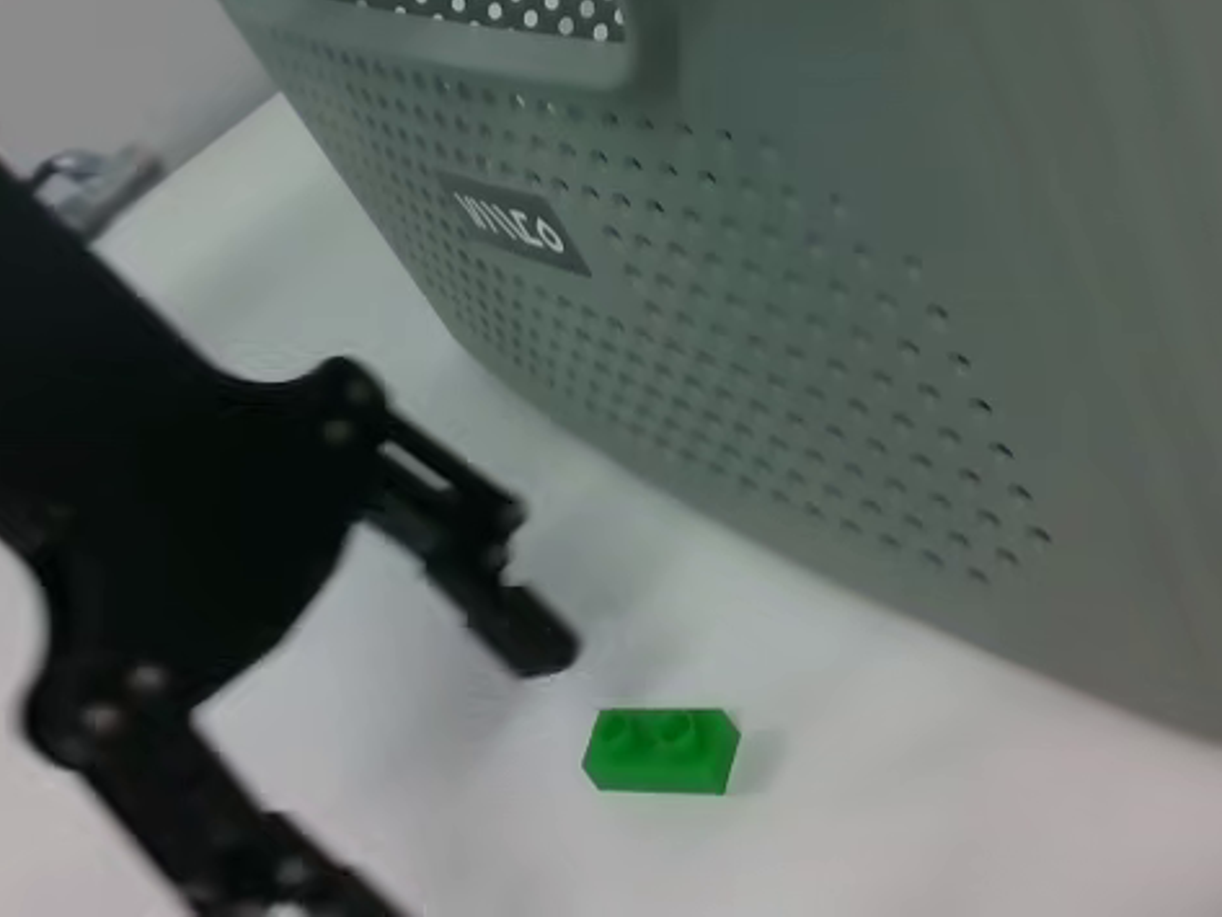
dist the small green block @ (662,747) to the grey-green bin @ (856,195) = 15.4 centimetres
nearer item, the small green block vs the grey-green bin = the grey-green bin
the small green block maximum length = 3.3 centimetres
